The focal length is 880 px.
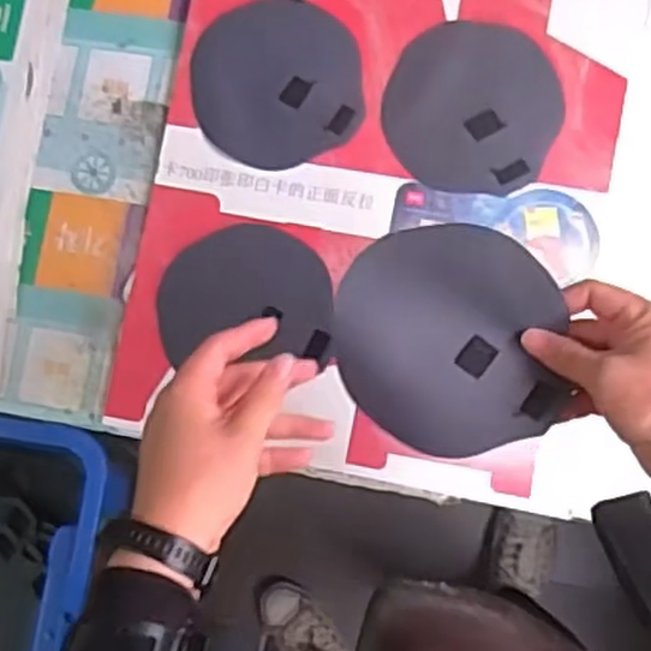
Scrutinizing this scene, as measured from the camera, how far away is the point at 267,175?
0.783m

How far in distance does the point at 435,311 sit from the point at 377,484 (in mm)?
229

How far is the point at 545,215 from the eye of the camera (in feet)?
2.490

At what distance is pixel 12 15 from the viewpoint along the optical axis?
0.833 m

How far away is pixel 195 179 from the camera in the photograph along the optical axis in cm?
78.7

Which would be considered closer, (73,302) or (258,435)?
(258,435)

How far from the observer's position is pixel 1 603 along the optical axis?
0.871 meters

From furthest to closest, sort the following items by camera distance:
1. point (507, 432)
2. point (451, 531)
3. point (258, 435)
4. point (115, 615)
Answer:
point (451, 531)
point (507, 432)
point (258, 435)
point (115, 615)

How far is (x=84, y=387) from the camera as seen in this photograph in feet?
2.511

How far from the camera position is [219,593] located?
144.3 centimetres

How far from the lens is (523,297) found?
0.566 m

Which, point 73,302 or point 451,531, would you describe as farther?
point 451,531

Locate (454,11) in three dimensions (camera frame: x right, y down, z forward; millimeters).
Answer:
(115, -280, 799)

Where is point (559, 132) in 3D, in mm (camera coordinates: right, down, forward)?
(203, -167, 775)

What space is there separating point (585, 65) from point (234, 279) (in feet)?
1.182

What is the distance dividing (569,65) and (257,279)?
0.332 meters

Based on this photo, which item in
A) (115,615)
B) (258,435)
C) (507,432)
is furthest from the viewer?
(507,432)

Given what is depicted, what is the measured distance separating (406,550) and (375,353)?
106.6 cm

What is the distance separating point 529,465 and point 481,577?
737 millimetres

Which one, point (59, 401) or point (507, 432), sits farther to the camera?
point (59, 401)

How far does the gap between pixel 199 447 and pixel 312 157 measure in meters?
0.373

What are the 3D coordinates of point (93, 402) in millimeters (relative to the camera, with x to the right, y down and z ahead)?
(-204, 68, 762)

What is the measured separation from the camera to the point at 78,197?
0.799 meters
